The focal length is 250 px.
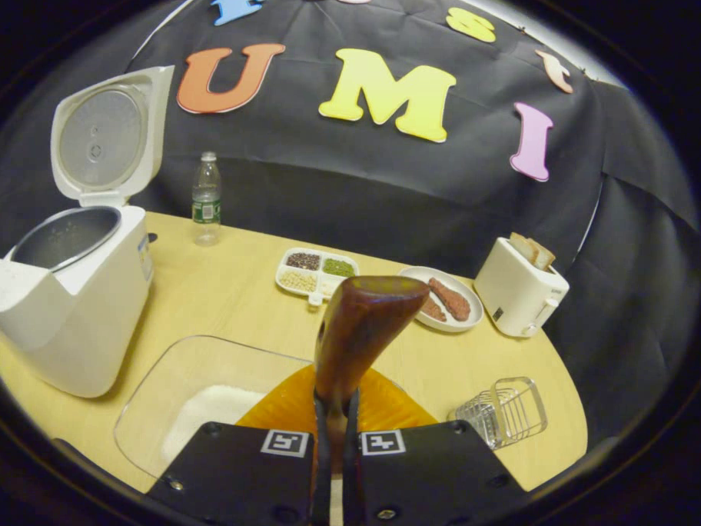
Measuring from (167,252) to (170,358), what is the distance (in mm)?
303

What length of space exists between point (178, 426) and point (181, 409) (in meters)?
0.024

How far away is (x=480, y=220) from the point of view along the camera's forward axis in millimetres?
682

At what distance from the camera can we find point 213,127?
20.01 inches

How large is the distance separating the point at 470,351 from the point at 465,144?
61.6 cm

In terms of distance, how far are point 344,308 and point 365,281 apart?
13 mm

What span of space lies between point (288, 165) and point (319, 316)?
458 millimetres

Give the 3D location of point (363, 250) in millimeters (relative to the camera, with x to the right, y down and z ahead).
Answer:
(40, -42, 717)

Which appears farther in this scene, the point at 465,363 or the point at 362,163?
the point at 362,163

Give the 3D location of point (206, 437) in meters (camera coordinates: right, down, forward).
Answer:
(-0.047, 0.067, 0.052)

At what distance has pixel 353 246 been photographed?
2.331 ft

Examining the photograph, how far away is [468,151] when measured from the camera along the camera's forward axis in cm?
59.5

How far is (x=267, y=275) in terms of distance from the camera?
1.452 feet

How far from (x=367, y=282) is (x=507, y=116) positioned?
87.4cm

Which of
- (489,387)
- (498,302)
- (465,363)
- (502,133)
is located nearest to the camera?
(489,387)

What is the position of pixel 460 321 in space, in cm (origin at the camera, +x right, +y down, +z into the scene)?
(22.0, 13.0, 44.3)

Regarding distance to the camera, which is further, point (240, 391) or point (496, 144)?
point (496, 144)

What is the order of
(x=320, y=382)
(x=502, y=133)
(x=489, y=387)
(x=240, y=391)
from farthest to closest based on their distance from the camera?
(x=502, y=133), (x=489, y=387), (x=240, y=391), (x=320, y=382)

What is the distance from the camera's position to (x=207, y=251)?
464 millimetres

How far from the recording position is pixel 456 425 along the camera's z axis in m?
0.065

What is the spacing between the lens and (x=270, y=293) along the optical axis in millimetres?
399

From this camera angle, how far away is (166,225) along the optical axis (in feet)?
1.701

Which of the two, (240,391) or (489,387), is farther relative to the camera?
(489,387)
